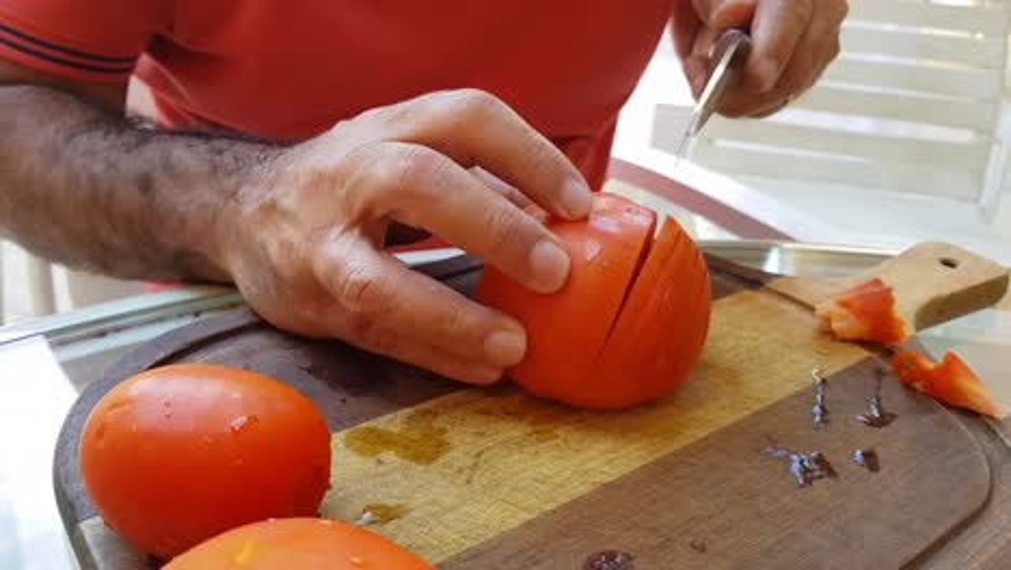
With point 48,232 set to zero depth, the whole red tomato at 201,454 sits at -8.4 inches.
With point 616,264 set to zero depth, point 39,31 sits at 3.8 inches.
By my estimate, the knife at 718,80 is 29.4 inches from the camera.
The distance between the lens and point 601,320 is 23.9 inches.
